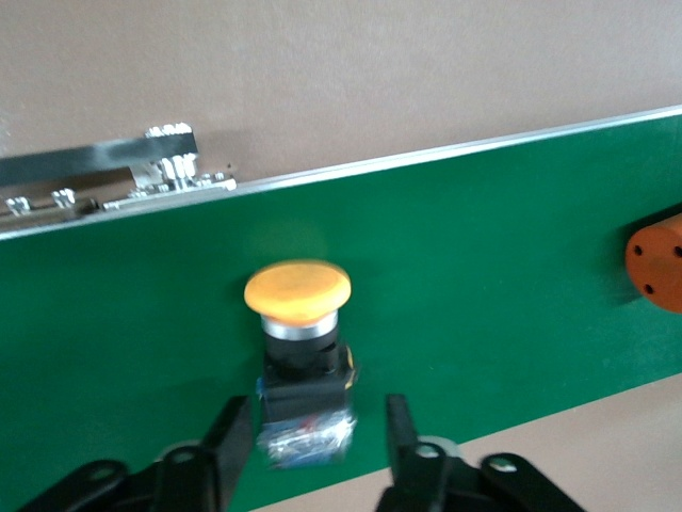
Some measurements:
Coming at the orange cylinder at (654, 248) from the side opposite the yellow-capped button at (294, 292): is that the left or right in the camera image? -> Right
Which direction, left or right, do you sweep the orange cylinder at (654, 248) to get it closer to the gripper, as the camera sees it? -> Left
